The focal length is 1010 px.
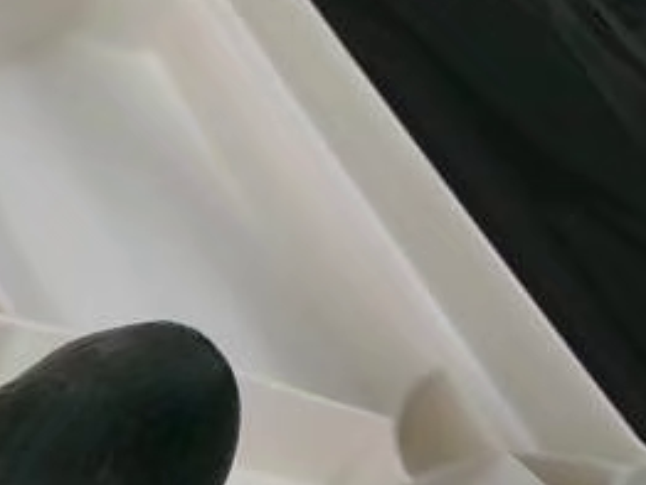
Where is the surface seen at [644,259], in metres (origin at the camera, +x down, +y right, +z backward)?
(0.008, 0.148, -0.450)

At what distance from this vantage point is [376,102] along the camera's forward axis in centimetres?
36.7

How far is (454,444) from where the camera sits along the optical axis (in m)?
0.281

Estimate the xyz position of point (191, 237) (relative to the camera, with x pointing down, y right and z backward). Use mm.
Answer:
(-1, -40, -317)

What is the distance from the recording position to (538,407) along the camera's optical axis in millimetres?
308

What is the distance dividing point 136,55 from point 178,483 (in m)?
0.301

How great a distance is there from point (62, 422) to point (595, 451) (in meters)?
0.248

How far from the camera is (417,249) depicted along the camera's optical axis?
34.0 cm

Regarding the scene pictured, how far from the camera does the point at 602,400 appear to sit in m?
0.300

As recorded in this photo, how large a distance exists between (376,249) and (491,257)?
38 millimetres

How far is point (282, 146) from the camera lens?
1.155 feet

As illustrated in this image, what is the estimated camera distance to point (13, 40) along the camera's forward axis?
0.345 m

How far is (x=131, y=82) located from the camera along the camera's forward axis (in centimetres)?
35.9

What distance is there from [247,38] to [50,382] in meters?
0.321

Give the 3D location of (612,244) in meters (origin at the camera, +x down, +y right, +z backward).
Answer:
(0.001, 0.132, -0.447)

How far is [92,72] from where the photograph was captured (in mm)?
355
